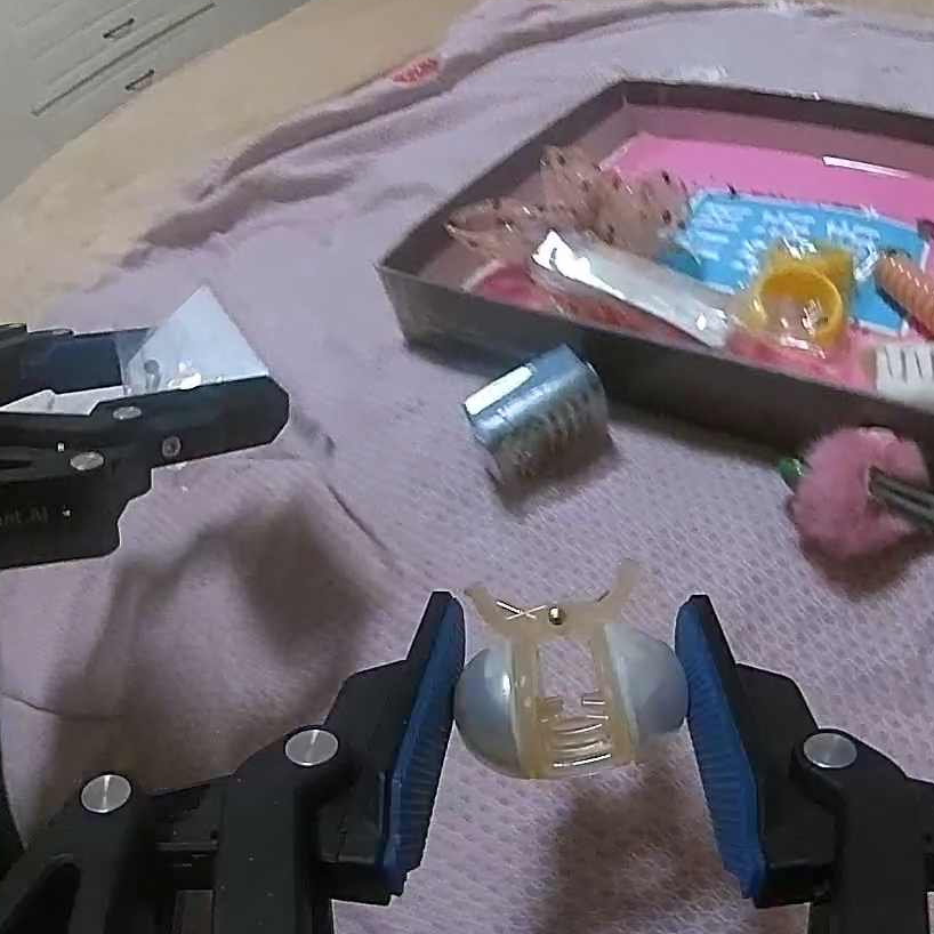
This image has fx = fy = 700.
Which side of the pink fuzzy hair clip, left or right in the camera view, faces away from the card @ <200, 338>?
right
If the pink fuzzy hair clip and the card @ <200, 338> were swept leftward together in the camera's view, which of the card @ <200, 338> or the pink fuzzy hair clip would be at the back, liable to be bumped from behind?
the pink fuzzy hair clip
